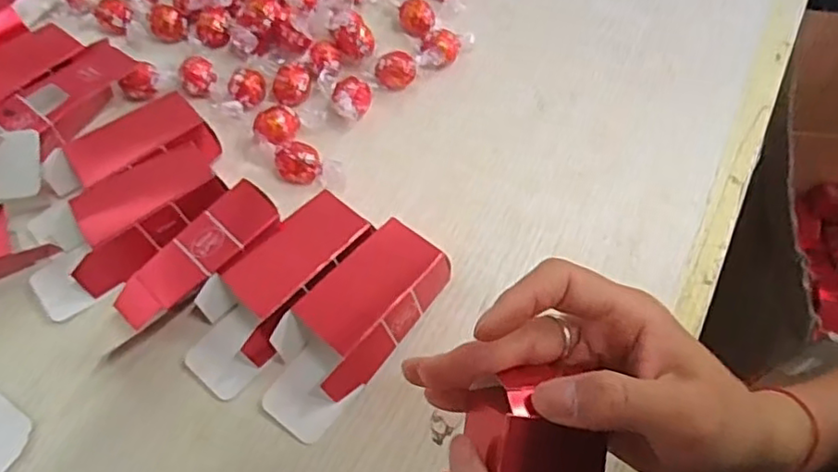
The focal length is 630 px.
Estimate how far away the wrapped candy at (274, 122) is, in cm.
46.5
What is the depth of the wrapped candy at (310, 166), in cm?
45.0
